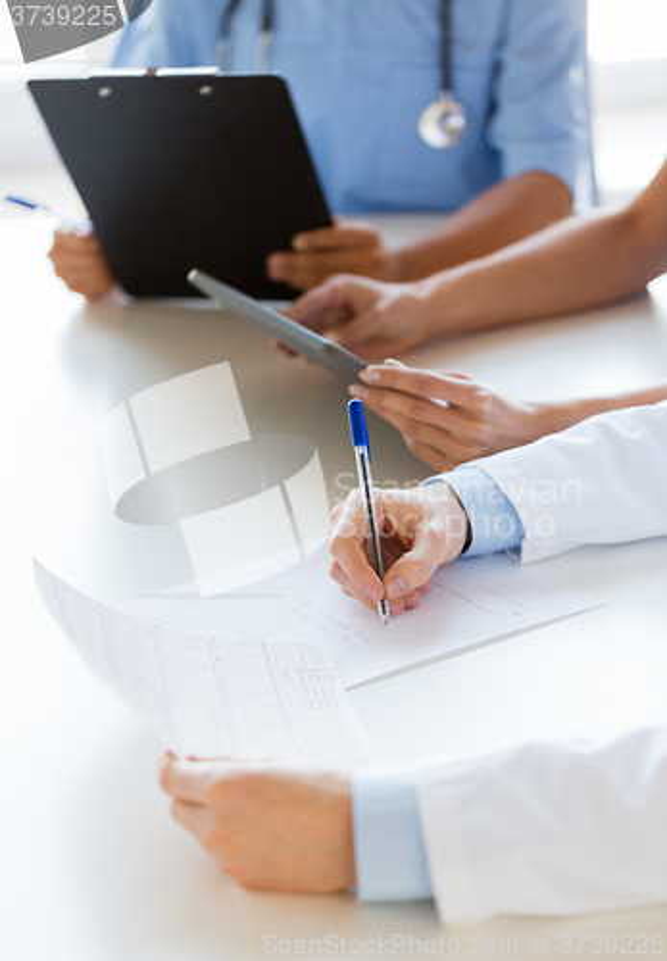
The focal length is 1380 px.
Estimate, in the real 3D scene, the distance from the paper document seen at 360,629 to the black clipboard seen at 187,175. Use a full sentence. From the paper document seen at 360,629 to the black clipboard seen at 187,175 it is 57.4 centimeters.
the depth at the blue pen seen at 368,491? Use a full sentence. The blue pen seen at 368,491 lies at roughly 79.5 centimeters from the camera.
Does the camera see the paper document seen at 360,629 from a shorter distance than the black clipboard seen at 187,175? yes
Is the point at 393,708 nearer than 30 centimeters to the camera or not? no
